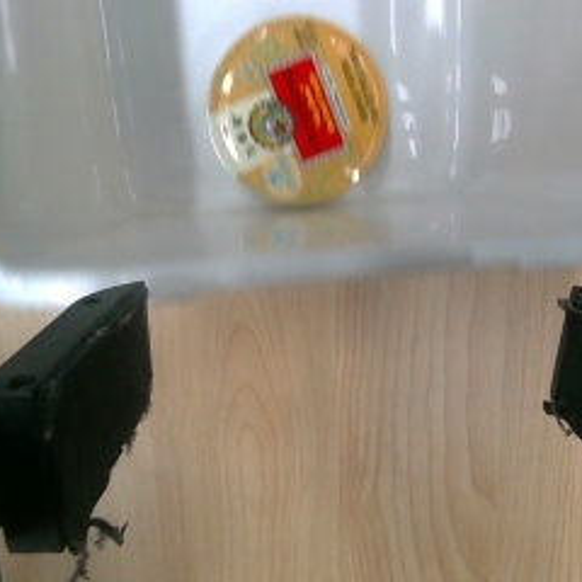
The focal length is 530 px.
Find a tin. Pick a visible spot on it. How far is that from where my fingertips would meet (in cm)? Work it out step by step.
Where the fingertips would meet: at (341, 321), depth ≈ 11.2 cm
Tin: at (299, 110), depth ≈ 21.0 cm
Ahead = object depth − fingertip depth = 21.0 − 11.2 = 9.8 cm
Right of the fingertips ≈ -0.9 cm
Down from the fingertips ≈ -7.8 cm
Total distance = √(ahead² + right² + down²) = √(9.8² + (-0.9)² + (-7.8)²) = 12.6 cm
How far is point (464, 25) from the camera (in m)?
0.232
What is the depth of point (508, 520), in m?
0.291
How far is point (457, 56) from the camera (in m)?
0.234
